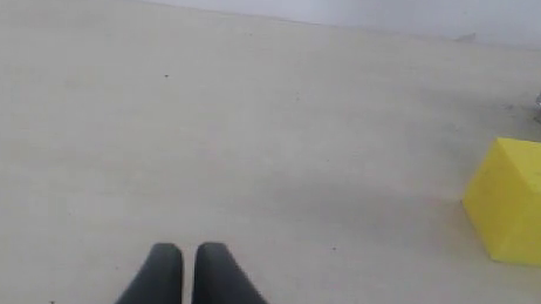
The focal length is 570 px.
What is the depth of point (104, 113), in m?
0.471
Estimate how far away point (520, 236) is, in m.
0.374
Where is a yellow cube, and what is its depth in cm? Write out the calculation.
Location: (519, 193)
Edges: (518, 141), (518, 262)
Apparent size = 262 - 141 = 121 px
True size ~ 8.2 cm
Distance from the camera = focal length * true size / apparent size = 570 * 8.2 / 121 = 38.6 cm
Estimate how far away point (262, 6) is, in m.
0.678
